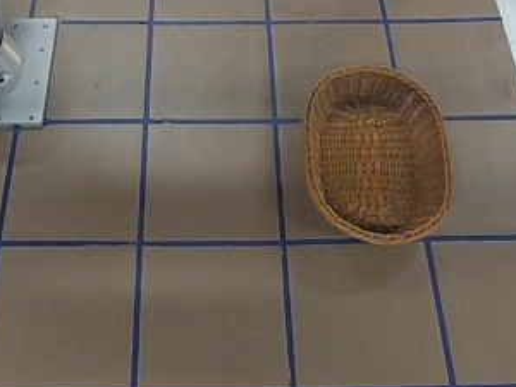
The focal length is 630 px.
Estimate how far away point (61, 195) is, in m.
1.11
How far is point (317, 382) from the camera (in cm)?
95.2
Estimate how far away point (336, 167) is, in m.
1.11
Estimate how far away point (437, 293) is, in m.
1.02
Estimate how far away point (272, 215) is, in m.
1.09
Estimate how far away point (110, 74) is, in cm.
123.6
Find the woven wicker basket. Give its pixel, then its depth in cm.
(377, 138), 114.1 cm
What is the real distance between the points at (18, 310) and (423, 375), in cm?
63.8
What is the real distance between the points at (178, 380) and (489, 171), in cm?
65.2
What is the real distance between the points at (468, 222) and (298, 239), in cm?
29.4
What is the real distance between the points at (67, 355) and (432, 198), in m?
0.64
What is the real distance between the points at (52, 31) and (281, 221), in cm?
60.6
